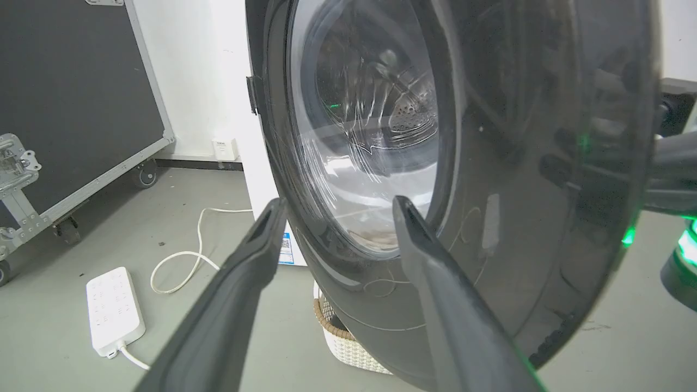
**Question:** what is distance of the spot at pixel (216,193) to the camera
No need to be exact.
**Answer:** The depth is 42 inches.

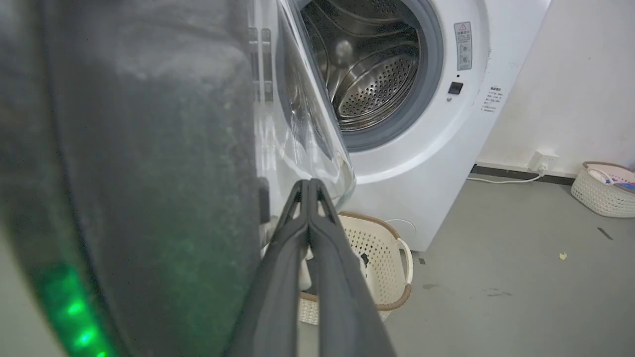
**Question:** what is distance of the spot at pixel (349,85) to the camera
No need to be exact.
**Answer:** The depth is 32 inches.

